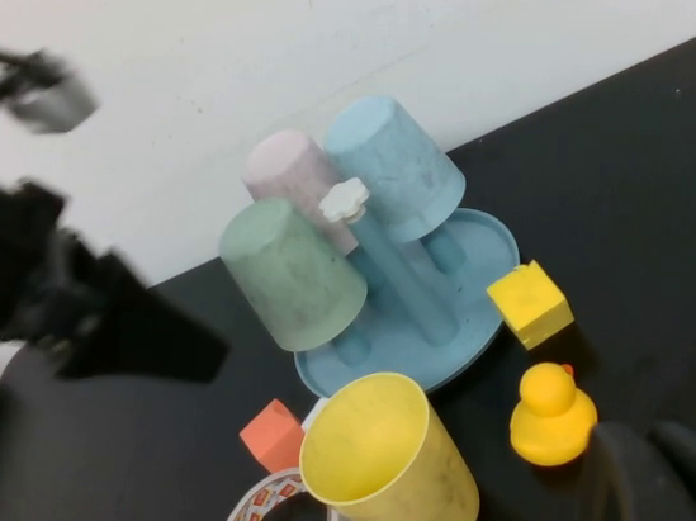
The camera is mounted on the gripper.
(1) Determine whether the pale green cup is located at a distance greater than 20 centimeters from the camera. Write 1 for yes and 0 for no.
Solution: 1
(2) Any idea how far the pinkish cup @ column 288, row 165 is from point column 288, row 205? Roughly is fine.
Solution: Roughly 3 centimeters in a straight line.
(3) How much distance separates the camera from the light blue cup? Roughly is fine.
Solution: I'd say 43 centimeters.
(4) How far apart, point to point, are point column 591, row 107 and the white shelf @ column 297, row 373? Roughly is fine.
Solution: I can't find the white shelf in this picture.
